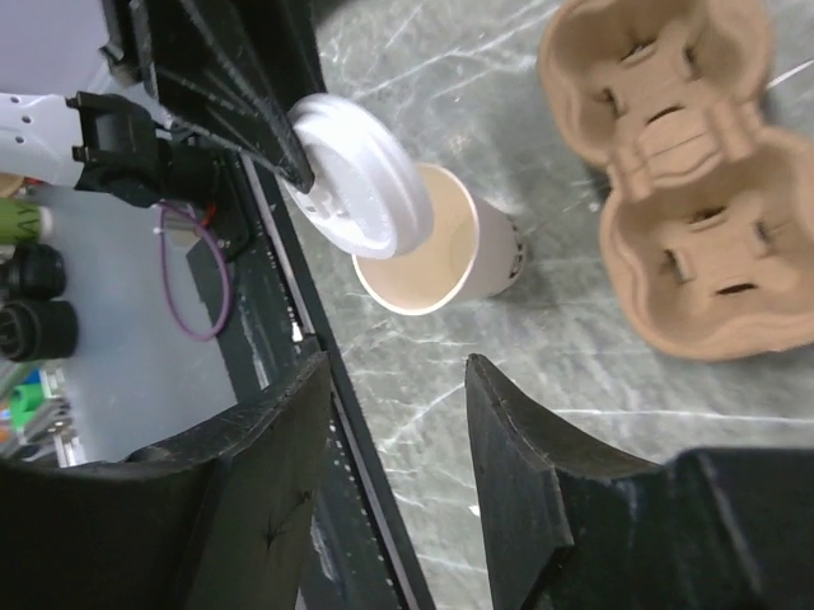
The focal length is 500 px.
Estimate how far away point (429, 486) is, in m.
0.414
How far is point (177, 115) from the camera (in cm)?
22.7
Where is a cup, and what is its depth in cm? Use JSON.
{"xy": [476, 267], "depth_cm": 27.6}
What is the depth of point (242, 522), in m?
0.075
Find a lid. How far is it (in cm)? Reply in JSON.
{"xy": [369, 203], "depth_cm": 22.0}
